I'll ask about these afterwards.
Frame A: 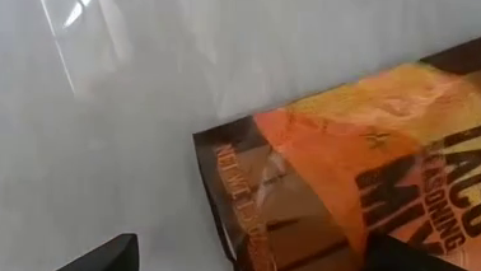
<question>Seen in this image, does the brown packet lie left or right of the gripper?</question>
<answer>Right.</answer>
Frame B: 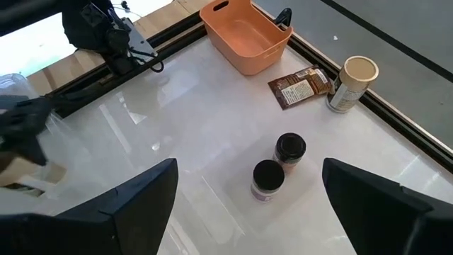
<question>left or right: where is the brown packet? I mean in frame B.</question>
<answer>Right.</answer>
